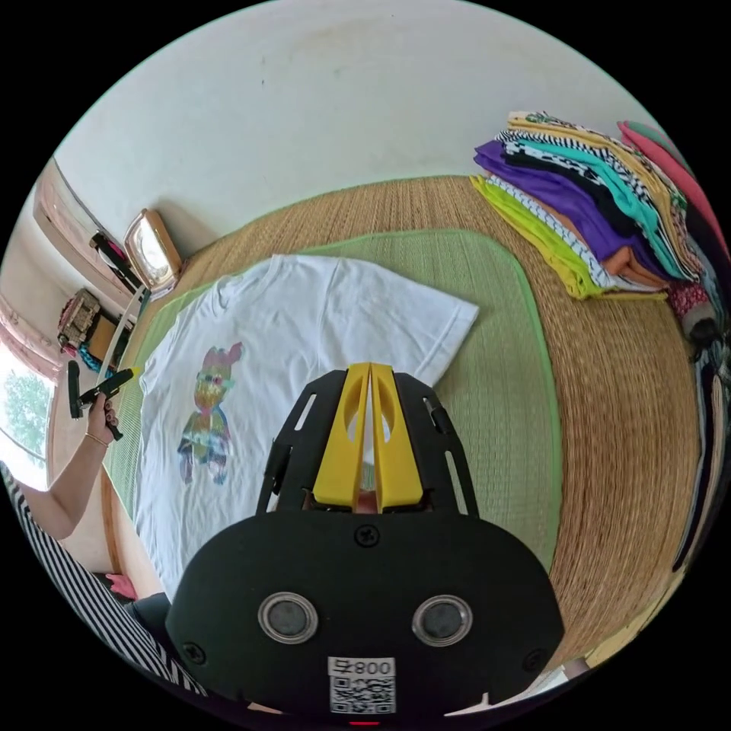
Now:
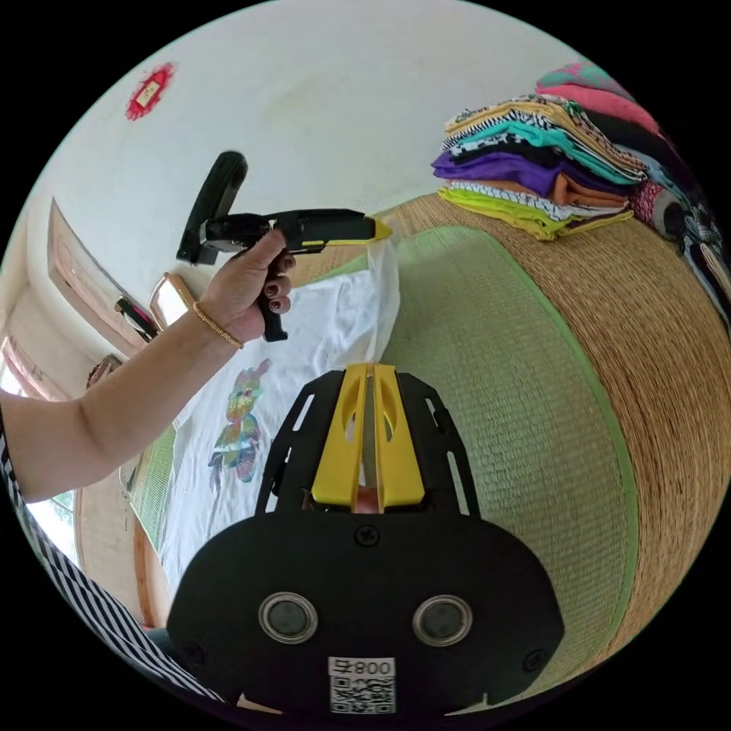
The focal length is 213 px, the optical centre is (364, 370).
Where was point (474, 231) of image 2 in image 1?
[503, 251]
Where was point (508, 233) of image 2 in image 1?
[539, 270]
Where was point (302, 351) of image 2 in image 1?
[279, 349]
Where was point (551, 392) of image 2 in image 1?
[516, 486]
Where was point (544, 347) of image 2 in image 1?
[529, 439]
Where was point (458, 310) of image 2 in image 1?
[460, 362]
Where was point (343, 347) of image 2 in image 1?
[323, 362]
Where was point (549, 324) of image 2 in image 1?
[544, 413]
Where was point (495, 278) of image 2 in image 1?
[510, 332]
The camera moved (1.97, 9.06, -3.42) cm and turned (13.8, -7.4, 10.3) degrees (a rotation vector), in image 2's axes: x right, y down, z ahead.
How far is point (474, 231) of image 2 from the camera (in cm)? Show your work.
Match in image 1: (503, 251)
Lens distortion: too large to triangulate
Estimated depth ≈ 29.9 cm
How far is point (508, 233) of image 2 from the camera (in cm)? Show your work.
Match in image 1: (539, 270)
Lens distortion: too large to triangulate
Estimated depth ≈ 26.2 cm
